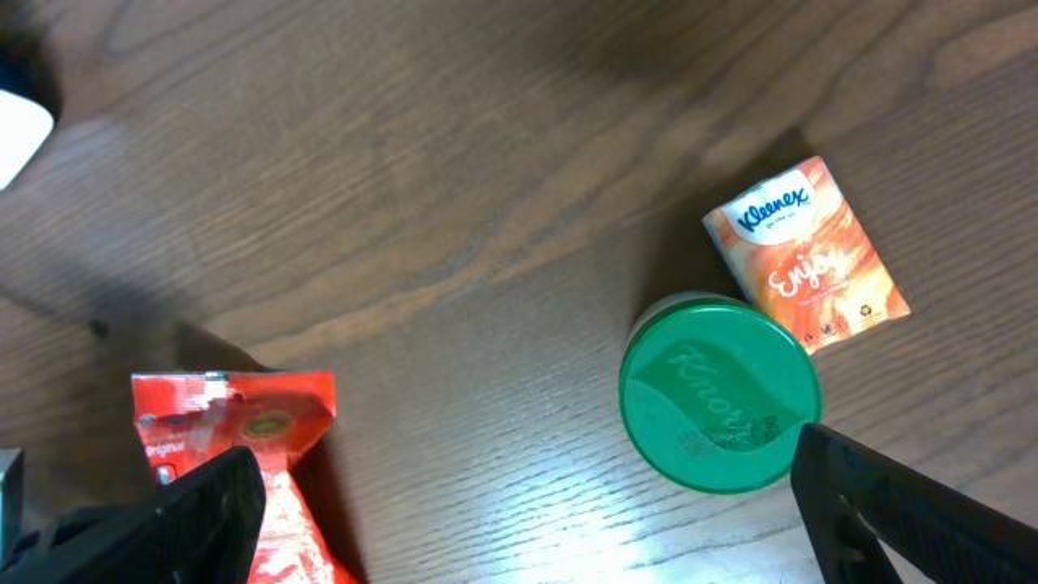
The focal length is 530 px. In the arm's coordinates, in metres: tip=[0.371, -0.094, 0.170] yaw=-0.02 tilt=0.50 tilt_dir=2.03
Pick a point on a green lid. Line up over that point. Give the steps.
Green lid: at (719, 380)
Spot straight below the gripper: (600, 363)
Gap right in the picture ≈ 0.046 m
Gap up in the picture ≈ 0.006 m (as if seen from straight overhead; perspective puts the point's pixel below the landing spot)
Picture right, in the arm's axes = (cos(yaw), sin(yaw)) = (cos(-0.02), sin(-0.02)) = (1.000, -0.020)
Picture up, in the arm's axes = (-sin(yaw), cos(yaw)) = (0.020, 1.000)
Move = gap right × picture right + gap up × picture up = 0.046 × (1.000, -0.020) + 0.006 × (0.020, 1.000) = (0.046, 0.005) m
Goal = tip + move = (0.371, -0.094) + (0.046, 0.005) = (0.417, -0.089) m
Length of the move = √(0.046² + 0.005²) = 0.046 m
Lined up to begin with (within 0.02 m)? 0.046 ≥ 0.02, so no
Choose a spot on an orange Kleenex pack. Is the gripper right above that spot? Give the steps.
Orange Kleenex pack: at (787, 234)
Spot straight below the gripper: (600, 363)
Gap right in the picture ≈ 0.079 m
Gap up in the picture ≈ 0.060 m
Picture right, in the arm's axes = (cos(yaw), sin(yaw)) = (cos(-0.02), sin(-0.02)) = (1.000, -0.020)
Picture up, in the arm's axes = (-sin(yaw), cos(yaw)) = (0.020, 1.000)
Move = gap right × picture right + gap up × picture up = 0.079 × (1.000, -0.020) + 0.060 × (0.020, 1.000) = (0.080, 0.058) m
Goal = tip + move = (0.371, -0.094) + (0.080, 0.058) = (0.451, -0.036) m
Length of the move = √(0.080² + 0.058²) = 0.099 m
Lined up (within 0.02 m)? 0.099 ≥ 0.02, so no
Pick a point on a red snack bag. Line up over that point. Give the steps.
Red snack bag: at (203, 412)
Spot straight below the gripper: (600, 363)
Gap right in the picture ≈ -0.230 m
Gap up in the picture ≈ -0.038 m
Picture right, in the arm's axes = (cos(yaw), sin(yaw)) = (cos(-0.02), sin(-0.02)) = (1.000, -0.020)
Picture up, in the arm's axes = (-sin(yaw), cos(yaw)) = (0.020, 1.000)
Move = gap right × picture right + gap up × picture up = -0.230 × (1.000, -0.020) + (-0.038) × (0.020, 1.000) = (-0.231, -0.033) m
Goal = tip + move = (0.371, -0.094) + (-0.231, -0.033) = (0.140, -0.127) m
Length of the move = √((-0.231)² + (-0.033)²) = 0.233 m
Lined up to begin with (within 0.02 m)? 0.233 ≥ 0.02, so no
